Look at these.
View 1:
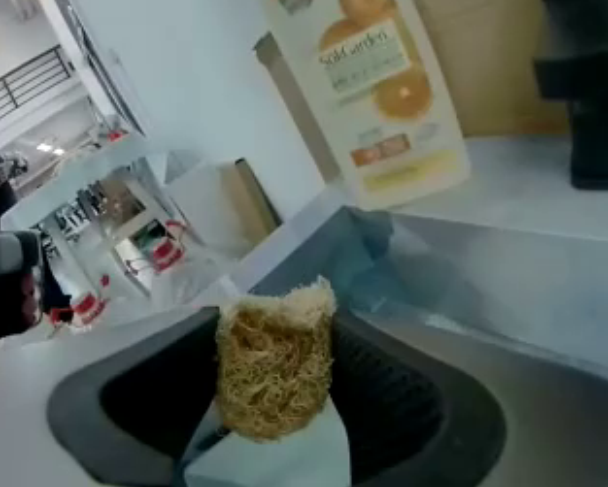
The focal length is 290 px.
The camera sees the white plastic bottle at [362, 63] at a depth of 16.2 cm.
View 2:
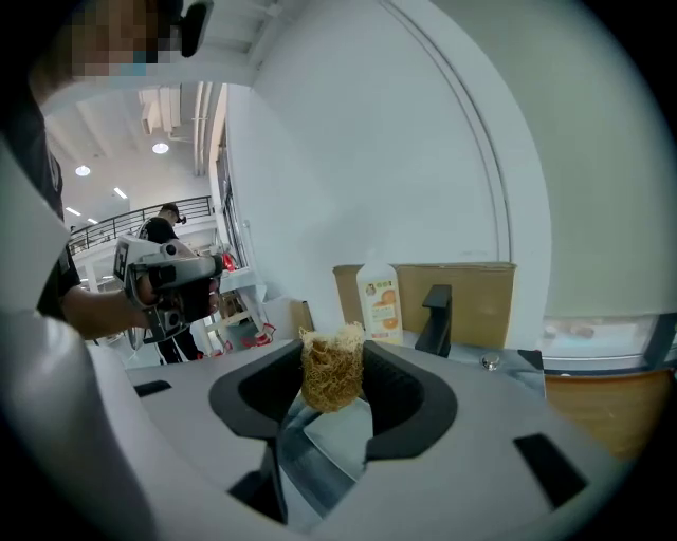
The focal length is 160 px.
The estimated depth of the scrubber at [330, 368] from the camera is 9.7 cm.
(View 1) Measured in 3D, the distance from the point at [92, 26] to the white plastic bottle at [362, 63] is 208.9 cm.
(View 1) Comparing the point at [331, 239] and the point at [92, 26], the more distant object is the point at [92, 26].
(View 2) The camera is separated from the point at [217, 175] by 481.0 cm.
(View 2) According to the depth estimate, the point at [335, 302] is 77.8 cm from the camera.
